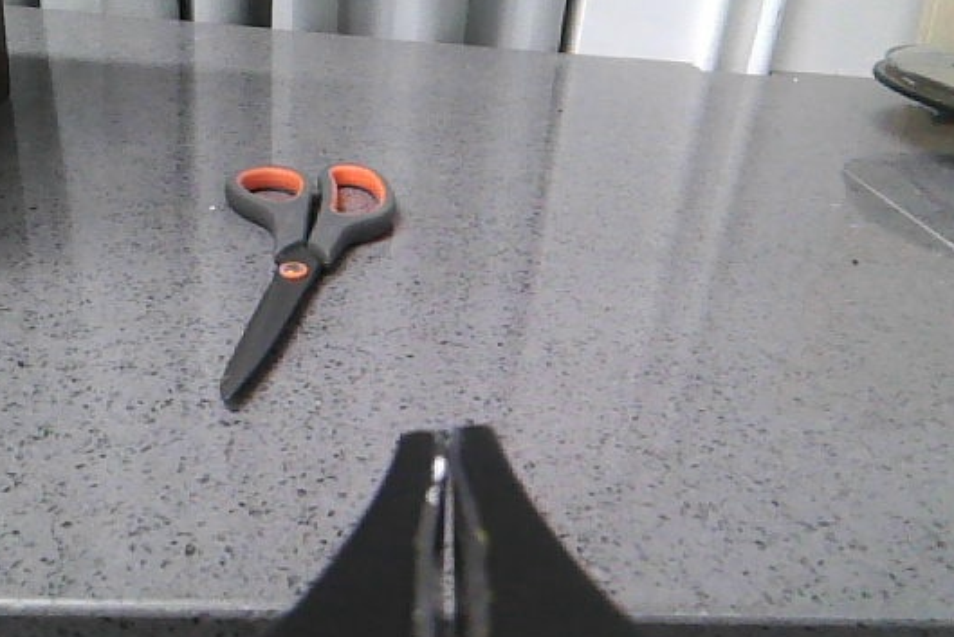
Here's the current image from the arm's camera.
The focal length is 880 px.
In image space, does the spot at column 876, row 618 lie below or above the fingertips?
Below
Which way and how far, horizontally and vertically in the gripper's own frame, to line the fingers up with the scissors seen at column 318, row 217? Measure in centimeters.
Left 5.3 cm, down 5.0 cm
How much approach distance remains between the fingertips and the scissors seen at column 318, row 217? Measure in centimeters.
Approximately 26.7 cm
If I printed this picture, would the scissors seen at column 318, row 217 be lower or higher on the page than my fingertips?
Higher
